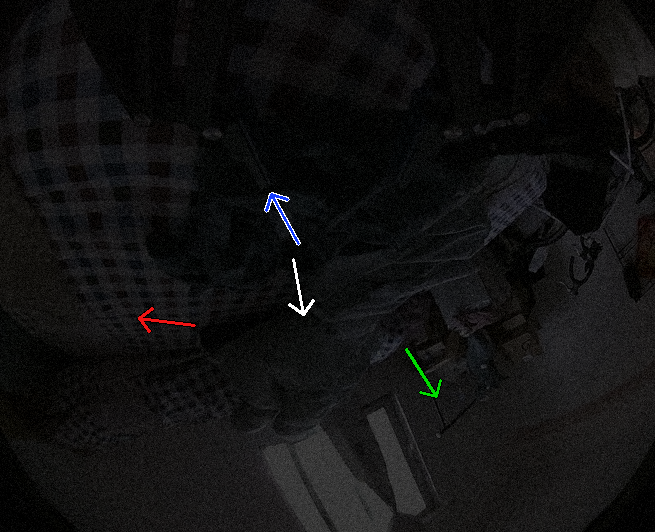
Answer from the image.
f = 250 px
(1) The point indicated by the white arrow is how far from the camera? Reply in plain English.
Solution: From where the picture was taken, the point indicated by the white arrow is about 57.5 centimeters away.
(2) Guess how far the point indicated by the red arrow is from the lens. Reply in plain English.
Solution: The z-distance from the camera to the point indicated by the red arrow is 41.3 centimeters.
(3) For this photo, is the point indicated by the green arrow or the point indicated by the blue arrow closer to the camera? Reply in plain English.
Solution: From the camera's viewpoint, the closer of the point indicated by the green arrow and the point indicated by the blue arrow is the point indicated by the blue arrow.
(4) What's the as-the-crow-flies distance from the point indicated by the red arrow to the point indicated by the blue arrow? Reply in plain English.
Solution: The point indicated by the red arrow and the point indicated by the blue arrow are 48.4 centimeters apart.
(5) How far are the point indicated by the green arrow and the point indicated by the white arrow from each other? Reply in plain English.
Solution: The 3D distance between the point indicated by the green arrow and the point indicated by the white arrow comes to 149.1 centimeters.
